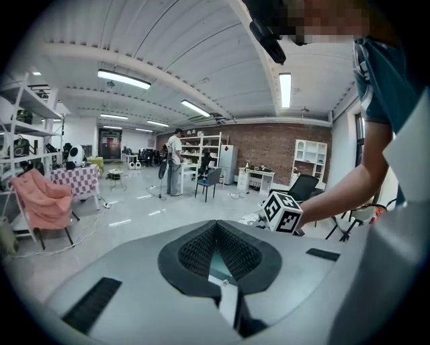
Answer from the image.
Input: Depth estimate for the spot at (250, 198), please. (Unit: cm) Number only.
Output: 517
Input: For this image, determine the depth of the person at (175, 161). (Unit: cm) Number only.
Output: 399
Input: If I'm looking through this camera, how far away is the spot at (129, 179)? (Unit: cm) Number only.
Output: 535
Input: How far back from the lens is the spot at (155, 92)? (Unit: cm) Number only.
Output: 437
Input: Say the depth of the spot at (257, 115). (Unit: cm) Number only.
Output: 678
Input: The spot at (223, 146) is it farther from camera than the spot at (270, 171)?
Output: Yes
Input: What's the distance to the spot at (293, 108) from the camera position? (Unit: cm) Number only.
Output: 469
